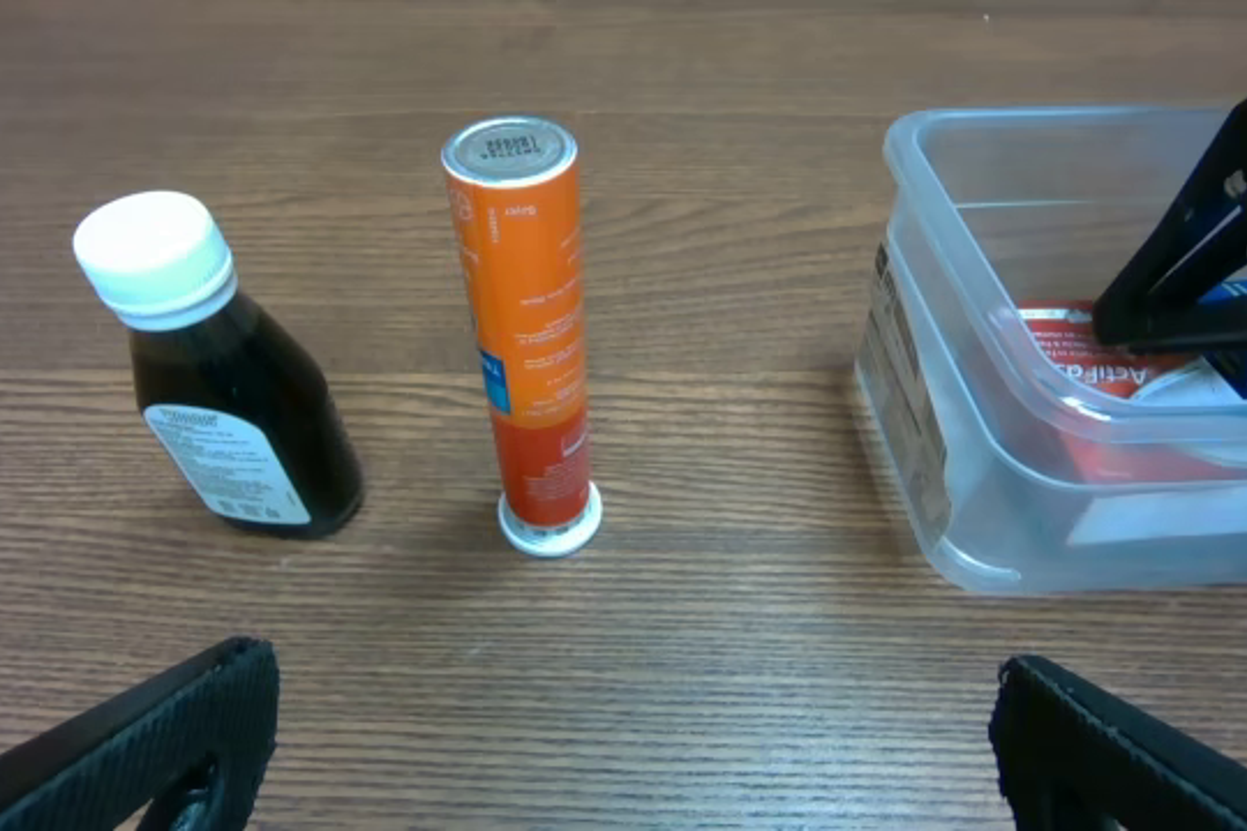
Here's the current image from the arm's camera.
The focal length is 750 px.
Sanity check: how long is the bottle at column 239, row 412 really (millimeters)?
Around 113 mm long.
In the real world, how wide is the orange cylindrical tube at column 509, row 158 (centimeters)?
That'd be about 2.5 cm.
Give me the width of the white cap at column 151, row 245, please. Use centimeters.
Probably around 3.0 cm.
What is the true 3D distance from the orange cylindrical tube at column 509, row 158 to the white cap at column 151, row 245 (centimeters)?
Estimated: 8.8 cm.
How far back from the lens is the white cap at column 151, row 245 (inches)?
Estimated at 6.7 in.
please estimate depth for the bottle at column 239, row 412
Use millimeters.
Somewhere near 200 mm.
